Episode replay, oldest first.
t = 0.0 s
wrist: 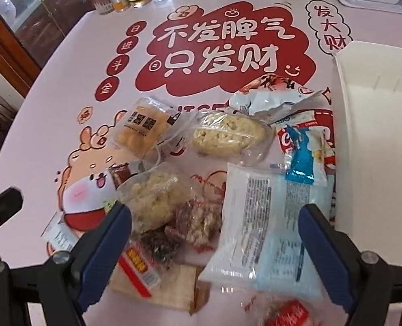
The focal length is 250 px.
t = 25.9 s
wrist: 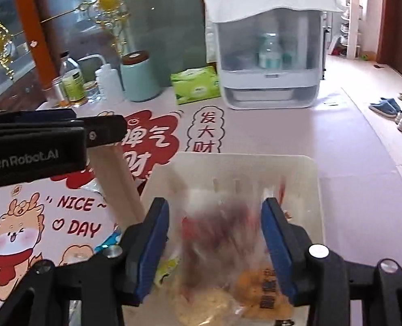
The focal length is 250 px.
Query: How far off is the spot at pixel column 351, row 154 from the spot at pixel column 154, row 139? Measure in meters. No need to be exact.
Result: 0.45
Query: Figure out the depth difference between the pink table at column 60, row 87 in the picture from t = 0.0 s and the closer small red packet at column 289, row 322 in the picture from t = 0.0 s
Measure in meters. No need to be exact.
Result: 0.31
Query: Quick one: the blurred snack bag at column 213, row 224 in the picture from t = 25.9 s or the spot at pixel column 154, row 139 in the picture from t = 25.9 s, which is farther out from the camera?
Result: spot at pixel column 154, row 139 in the picture from t = 25.9 s
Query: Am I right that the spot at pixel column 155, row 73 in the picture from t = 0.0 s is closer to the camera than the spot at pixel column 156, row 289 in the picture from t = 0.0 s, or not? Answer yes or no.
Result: No
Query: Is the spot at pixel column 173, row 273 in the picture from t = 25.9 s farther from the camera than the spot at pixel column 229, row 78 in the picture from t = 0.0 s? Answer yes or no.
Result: No
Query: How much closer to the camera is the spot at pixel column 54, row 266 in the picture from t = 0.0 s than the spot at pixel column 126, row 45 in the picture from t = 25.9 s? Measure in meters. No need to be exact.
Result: 0.65
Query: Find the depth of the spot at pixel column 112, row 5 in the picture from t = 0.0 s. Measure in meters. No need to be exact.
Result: 0.60
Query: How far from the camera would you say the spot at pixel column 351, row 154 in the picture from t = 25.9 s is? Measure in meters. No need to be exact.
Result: 0.45
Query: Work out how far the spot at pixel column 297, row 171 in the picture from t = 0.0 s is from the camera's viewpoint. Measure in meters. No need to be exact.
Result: 0.26
